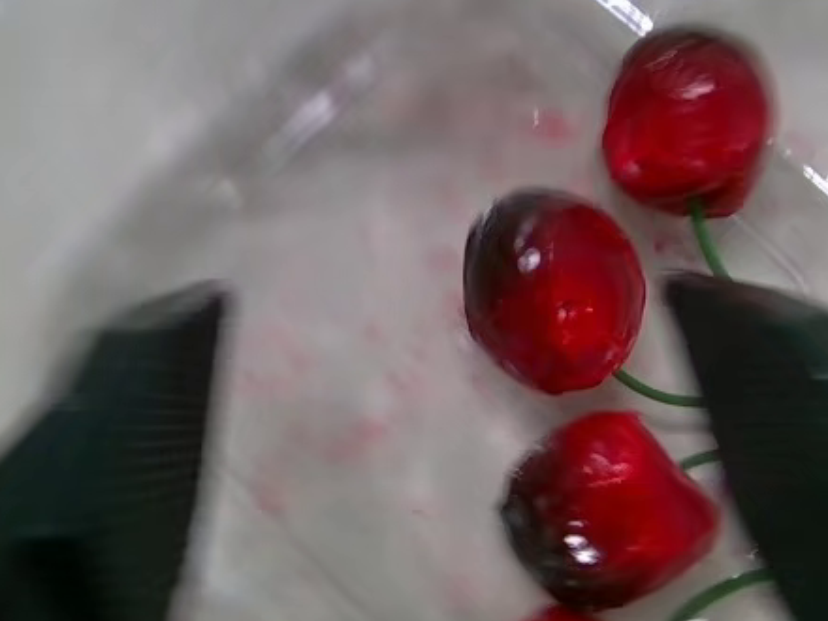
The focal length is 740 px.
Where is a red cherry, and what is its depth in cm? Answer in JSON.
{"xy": [556, 285], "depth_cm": 10.8}
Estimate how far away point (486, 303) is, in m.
0.115
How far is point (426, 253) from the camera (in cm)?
13.7
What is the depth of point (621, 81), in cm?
12.4
